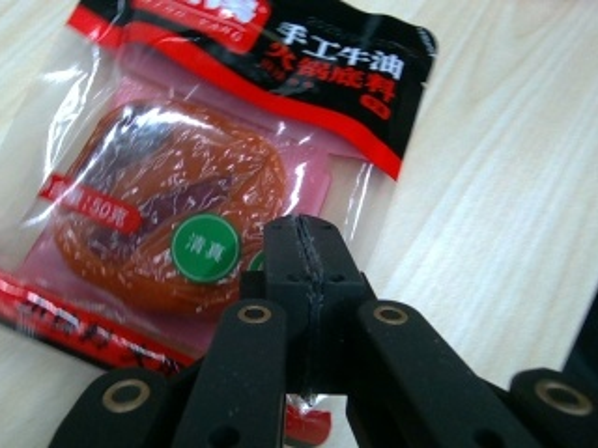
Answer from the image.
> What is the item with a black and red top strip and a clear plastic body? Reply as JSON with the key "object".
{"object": "packet of hot pot soup base"}
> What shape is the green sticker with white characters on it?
Round
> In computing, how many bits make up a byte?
Eight bits
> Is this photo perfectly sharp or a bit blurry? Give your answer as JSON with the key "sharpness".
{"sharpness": "a bit blurry"}
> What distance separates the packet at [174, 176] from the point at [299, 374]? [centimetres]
about 6.9 cm
